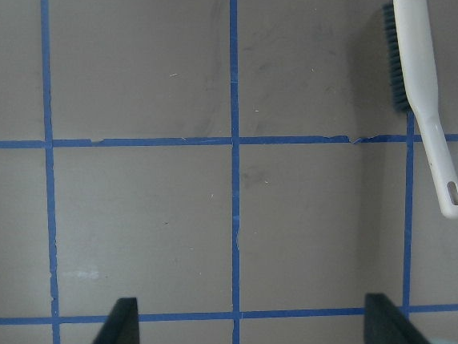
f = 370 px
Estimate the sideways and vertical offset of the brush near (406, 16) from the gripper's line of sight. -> right by 20.2 cm, then up by 20.9 cm
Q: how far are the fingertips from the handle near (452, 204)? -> 36.2 cm
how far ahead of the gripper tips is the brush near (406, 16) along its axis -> 30.0 cm
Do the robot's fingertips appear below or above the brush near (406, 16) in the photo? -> below
